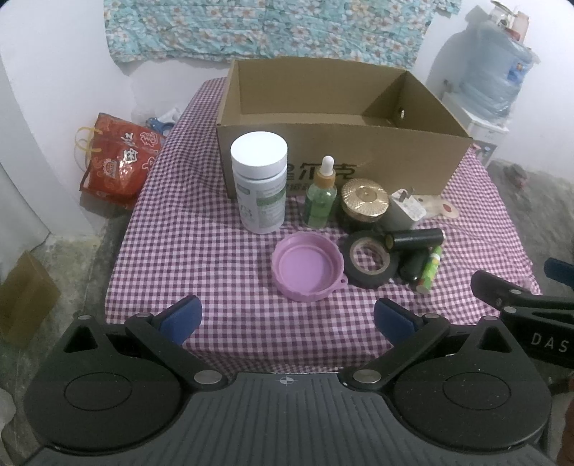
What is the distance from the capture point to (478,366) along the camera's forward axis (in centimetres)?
5.4

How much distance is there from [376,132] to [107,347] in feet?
0.908

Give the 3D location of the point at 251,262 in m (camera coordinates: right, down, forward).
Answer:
(-0.038, 0.028, 0.276)

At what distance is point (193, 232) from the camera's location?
29.3 centimetres

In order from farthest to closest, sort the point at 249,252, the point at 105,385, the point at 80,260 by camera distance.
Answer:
the point at 80,260
the point at 249,252
the point at 105,385

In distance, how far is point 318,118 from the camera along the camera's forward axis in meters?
0.433

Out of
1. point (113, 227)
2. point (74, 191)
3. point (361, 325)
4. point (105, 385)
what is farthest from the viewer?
point (113, 227)

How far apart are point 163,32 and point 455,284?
3.727 ft

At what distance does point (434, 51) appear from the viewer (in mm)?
782

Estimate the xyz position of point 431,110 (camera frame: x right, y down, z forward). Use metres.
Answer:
(0.213, -0.185, 0.328)

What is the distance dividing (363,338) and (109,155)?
757 mm

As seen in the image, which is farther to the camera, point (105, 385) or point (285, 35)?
point (285, 35)

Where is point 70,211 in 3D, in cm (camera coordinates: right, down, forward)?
(-72.6, -7.9, 68.0)

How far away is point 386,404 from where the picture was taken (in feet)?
0.163

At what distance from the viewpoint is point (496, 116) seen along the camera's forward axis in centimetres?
75.0

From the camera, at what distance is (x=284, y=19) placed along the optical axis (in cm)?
71.4

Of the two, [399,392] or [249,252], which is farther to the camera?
[249,252]

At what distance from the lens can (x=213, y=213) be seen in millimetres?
310

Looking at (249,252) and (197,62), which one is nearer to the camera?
(249,252)

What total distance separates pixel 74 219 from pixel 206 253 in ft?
2.576

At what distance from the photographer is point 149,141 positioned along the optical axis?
0.781m

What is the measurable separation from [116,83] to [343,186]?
1.043 m

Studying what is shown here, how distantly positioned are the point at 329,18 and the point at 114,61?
83.2cm
